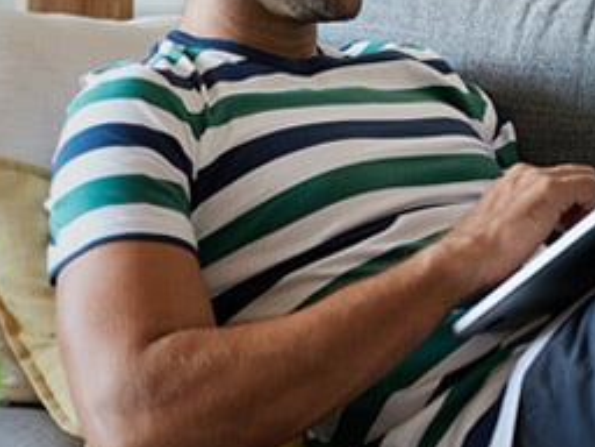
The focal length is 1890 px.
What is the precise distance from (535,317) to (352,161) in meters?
0.22

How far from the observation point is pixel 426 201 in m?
1.60

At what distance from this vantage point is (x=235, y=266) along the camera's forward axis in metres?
1.53

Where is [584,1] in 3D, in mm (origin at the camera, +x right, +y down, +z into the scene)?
(261, -203, 1738)

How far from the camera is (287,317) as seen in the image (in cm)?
138

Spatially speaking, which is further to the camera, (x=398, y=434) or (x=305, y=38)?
(x=305, y=38)

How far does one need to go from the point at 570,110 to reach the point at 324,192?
28cm

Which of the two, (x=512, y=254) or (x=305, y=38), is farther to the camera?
(x=305, y=38)

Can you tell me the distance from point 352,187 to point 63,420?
0.31m

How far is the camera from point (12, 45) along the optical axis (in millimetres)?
1779

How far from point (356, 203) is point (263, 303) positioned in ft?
0.41

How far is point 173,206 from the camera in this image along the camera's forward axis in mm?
1434

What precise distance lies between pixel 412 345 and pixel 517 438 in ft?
0.33

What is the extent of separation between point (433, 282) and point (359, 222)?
190 millimetres

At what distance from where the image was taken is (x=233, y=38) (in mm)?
1747

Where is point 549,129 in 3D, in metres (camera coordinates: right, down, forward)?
(0.23, -0.09, 1.74)

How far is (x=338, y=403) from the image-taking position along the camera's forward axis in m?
1.37

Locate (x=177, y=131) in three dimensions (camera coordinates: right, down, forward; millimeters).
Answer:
(-97, -74, 1525)

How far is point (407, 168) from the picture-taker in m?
1.61

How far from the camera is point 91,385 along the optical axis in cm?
135
